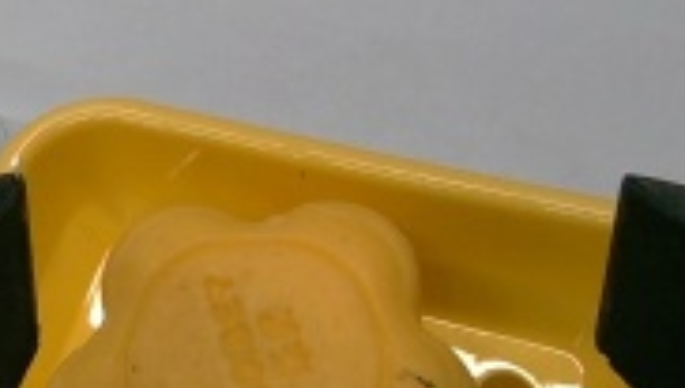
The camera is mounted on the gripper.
the point at (x=336, y=163) range from camera = 14.5 cm
yellow plastic soap dish (x, y) = (x=299, y=167)
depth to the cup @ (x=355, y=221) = no cup in this image
estimated depth of the point at (x=525, y=299) = 15.4 cm
